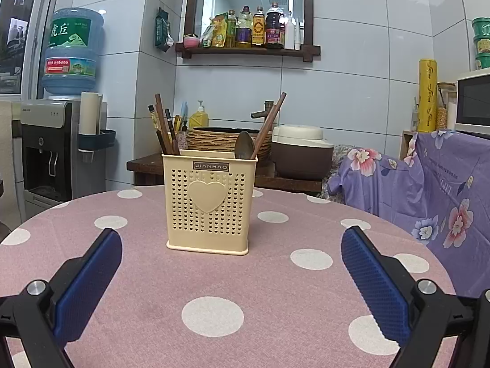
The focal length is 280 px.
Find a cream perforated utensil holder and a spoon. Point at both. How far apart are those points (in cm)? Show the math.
Cream perforated utensil holder: pixel (207, 185), depth ≈ 40.3 cm
Spoon: pixel (245, 145), depth ≈ 43.1 cm
Offset across the image ≈ 8.2 cm
Depth offset = 43.1 - 40.3 = 2.8 cm
Distance = sqrt(offset across the image^2 + depth offset^2) = sqrt(8.2^2 + 2.8^2) = 8.7 cm
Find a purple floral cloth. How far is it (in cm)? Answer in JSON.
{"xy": [453, 179], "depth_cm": 71.8}
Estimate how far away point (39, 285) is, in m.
0.062
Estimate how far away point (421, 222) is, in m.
0.846
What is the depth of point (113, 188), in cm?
122.6
